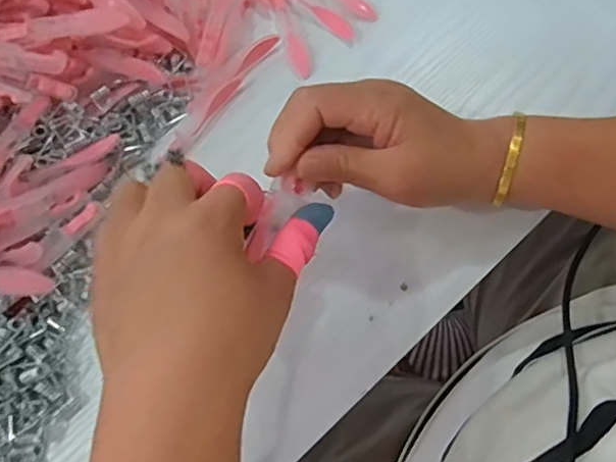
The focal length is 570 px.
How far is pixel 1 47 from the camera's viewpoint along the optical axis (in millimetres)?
360

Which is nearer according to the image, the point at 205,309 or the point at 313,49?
the point at 205,309

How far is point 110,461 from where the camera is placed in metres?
0.244

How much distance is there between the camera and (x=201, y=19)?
1.331 feet

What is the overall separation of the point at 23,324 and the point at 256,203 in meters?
0.164

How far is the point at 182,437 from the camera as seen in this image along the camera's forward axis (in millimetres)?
240

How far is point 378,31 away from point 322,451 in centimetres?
33.6

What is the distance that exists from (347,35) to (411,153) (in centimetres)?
15.4

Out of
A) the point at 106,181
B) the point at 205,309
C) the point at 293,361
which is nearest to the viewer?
the point at 205,309

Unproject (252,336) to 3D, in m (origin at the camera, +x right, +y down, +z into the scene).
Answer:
(-0.021, 0.042, 0.255)

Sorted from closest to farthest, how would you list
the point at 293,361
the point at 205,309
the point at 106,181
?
1. the point at 205,309
2. the point at 293,361
3. the point at 106,181

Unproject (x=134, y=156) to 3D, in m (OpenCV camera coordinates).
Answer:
(-0.112, -0.051, 0.396)

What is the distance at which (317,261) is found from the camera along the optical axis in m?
0.362

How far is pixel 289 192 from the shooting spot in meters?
0.301

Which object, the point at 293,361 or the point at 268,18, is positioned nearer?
the point at 293,361

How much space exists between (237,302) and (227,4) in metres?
0.251

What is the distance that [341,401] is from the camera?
1.117 ft

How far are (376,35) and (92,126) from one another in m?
0.200

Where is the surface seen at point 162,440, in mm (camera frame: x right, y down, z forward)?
(-52, 76, 240)

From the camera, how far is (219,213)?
262mm

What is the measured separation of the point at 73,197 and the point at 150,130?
6.3cm

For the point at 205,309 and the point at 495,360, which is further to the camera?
the point at 495,360

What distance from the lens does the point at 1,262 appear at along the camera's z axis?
0.365m
